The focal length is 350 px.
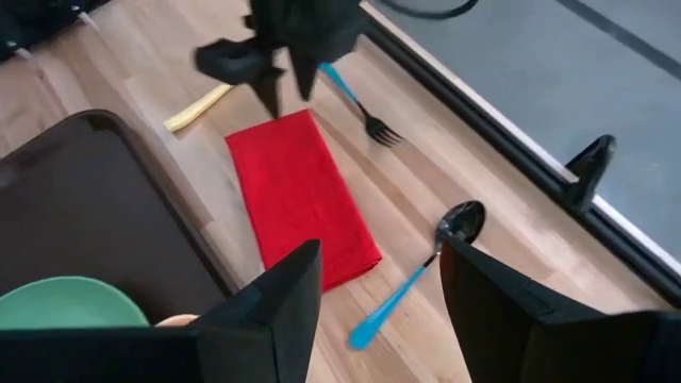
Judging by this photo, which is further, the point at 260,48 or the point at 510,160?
the point at 510,160

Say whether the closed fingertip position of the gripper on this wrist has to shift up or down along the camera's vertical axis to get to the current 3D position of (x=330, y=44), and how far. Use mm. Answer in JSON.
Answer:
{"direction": "up", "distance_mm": 148}

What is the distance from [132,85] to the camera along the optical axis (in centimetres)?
50.7

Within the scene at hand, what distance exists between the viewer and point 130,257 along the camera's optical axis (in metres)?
0.407

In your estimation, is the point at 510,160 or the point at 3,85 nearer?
the point at 510,160

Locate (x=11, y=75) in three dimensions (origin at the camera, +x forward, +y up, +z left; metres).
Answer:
(0.535, 0.183, 0.521)

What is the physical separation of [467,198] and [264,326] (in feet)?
1.238

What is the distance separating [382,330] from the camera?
14.13 inches

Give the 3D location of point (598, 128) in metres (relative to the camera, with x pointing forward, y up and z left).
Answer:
(1.320, 0.248, -0.962)

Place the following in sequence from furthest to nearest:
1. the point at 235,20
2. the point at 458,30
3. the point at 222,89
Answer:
the point at 458,30 → the point at 235,20 → the point at 222,89

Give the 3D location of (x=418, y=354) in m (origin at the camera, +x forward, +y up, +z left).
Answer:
(0.348, -0.163, -0.072)

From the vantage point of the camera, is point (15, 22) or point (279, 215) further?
point (15, 22)

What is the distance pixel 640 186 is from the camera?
1.227 meters

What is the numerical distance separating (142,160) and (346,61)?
0.305m

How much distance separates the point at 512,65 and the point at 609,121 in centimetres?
42.9

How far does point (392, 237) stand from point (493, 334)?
0.322 meters

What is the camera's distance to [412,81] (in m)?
0.466

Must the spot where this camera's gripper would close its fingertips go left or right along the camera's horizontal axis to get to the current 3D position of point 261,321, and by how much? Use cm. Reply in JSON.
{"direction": "left", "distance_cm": 2.5}

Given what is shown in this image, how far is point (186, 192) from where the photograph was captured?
1.430 ft

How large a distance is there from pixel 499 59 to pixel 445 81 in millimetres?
1219

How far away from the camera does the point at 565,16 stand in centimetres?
152.9

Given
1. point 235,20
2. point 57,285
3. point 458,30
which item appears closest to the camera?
point 57,285

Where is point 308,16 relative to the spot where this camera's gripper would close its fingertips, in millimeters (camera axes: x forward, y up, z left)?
(189, 171, 45)

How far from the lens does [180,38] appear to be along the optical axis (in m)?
0.532

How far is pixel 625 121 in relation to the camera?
132.2cm

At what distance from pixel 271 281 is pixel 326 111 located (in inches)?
16.04

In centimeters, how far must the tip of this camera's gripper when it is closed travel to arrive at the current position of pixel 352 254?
27.0
